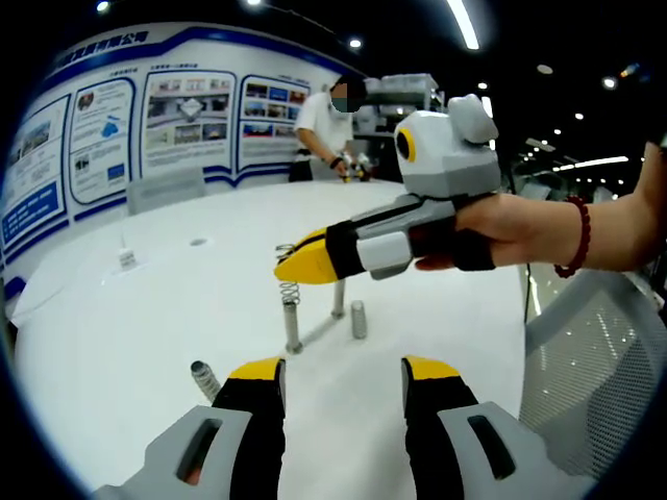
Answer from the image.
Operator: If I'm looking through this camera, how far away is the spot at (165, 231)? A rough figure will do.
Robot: Its depth is about 47 cm.
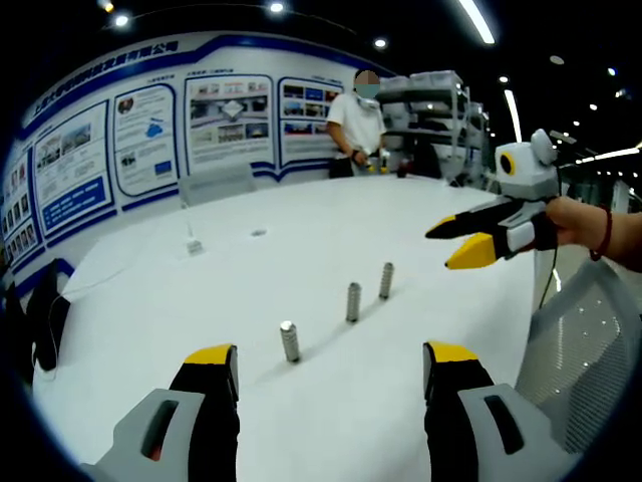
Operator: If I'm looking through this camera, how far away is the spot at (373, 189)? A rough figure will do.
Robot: Its depth is about 106 cm.
